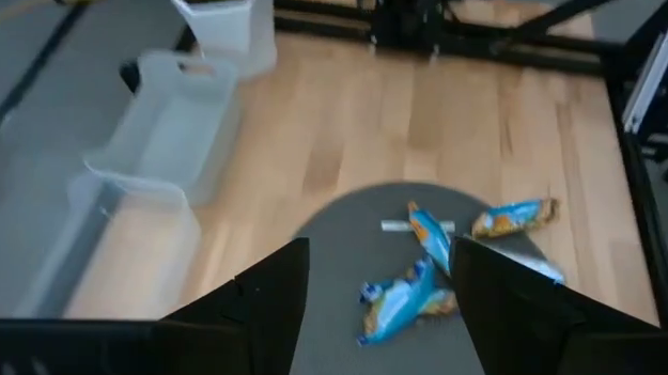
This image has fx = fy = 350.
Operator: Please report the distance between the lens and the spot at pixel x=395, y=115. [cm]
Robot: 55.1
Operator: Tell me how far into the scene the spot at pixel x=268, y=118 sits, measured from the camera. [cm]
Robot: 54.1
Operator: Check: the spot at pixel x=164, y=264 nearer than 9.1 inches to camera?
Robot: no
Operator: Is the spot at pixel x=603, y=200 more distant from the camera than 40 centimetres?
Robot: yes
